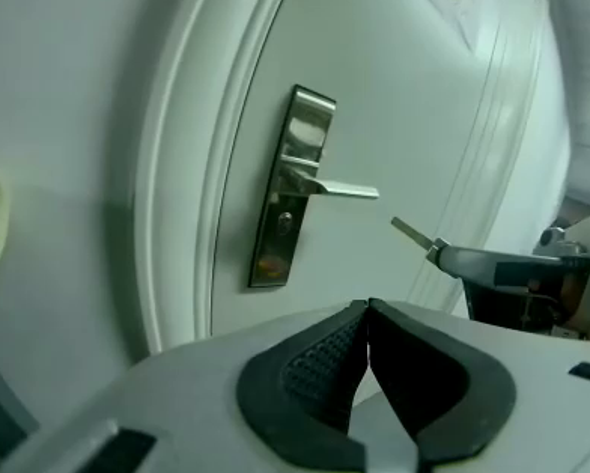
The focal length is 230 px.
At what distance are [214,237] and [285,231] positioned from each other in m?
0.108

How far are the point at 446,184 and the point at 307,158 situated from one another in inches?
16.49

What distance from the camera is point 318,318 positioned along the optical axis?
0.098 m

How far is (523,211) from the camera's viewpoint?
91.7cm

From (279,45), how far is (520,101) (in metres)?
0.898

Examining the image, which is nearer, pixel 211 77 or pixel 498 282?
pixel 498 282

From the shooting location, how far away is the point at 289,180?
0.334m

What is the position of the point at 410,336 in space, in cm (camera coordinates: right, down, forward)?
(3.9, 3.8, 7.4)

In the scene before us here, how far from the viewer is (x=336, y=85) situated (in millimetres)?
292

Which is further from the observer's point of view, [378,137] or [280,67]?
[378,137]

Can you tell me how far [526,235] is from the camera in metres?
1.208

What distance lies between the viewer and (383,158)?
389 mm

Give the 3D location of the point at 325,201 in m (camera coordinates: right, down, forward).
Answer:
(0.052, -0.061, 0.389)

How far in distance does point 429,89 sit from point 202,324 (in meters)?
0.636

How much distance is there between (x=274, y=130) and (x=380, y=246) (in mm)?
347

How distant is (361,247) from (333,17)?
43.2 centimetres

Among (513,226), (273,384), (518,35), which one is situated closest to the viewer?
(273,384)

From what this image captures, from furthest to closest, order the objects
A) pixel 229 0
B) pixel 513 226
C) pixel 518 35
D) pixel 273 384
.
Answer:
1. pixel 513 226
2. pixel 518 35
3. pixel 229 0
4. pixel 273 384

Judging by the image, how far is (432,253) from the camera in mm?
182

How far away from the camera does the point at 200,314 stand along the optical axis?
0.405m

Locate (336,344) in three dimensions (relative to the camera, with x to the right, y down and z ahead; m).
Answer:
(0.014, 0.042, 0.086)

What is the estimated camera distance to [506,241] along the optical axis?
0.944 meters

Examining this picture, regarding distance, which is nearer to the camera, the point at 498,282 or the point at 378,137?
the point at 498,282
